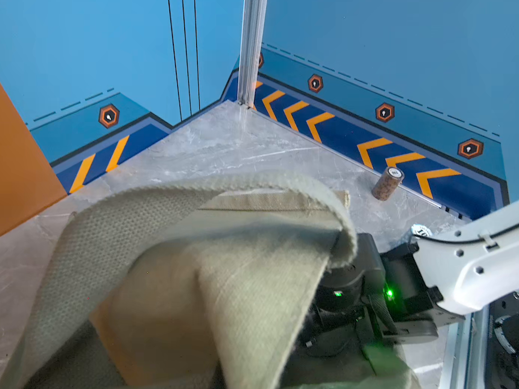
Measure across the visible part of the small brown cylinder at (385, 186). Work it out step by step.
Actual size ≈ 7.5 cm
Endpoints: (378, 198), (397, 169)
Apparent size = √((397 - 378)² + (198 - 169)²) = 35 px
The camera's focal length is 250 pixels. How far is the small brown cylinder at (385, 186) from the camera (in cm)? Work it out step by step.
Distance from the camera = focal length · actual size / apparent size = 250 · 7.5 / 35 = 53.6 cm
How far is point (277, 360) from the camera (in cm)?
7.0
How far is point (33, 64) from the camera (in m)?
0.372
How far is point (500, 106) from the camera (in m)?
0.508
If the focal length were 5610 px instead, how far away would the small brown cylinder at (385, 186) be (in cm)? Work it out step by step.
Distance from the camera = focal length · actual size / apparent size = 5610 · 7.5 / 35 = 1202.1 cm
